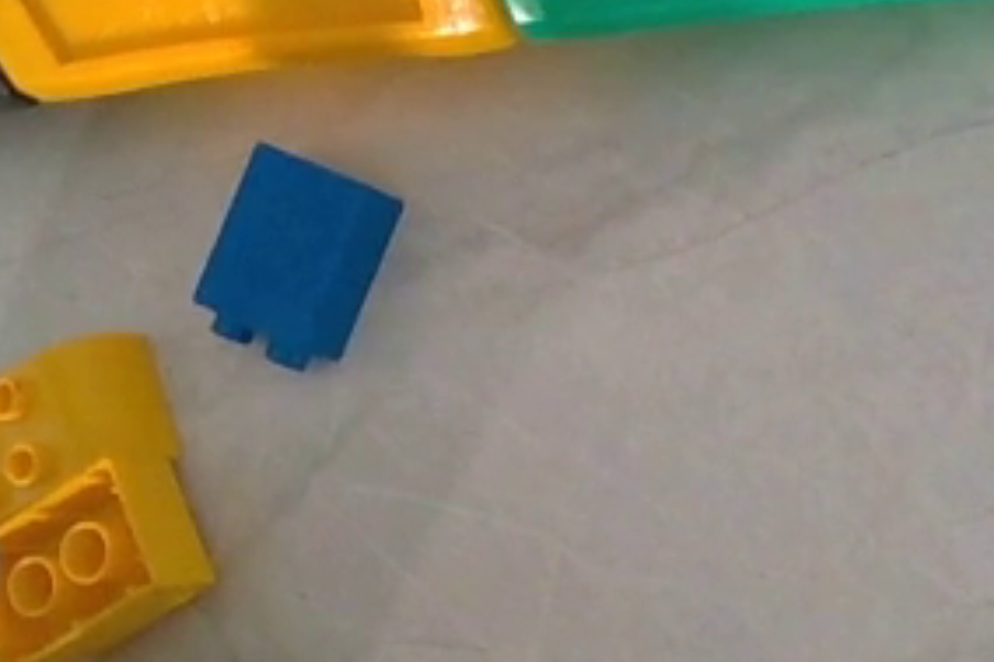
Operator: Turn this picture through a half turn: is the blue lego at (306, 229) then on the right or left of it?
Robot: right
Operator: Should someone behind the camera, looking the same way, grab the blue lego at (306, 229) with their left or right hand if they want to reach across their body?
Robot: right
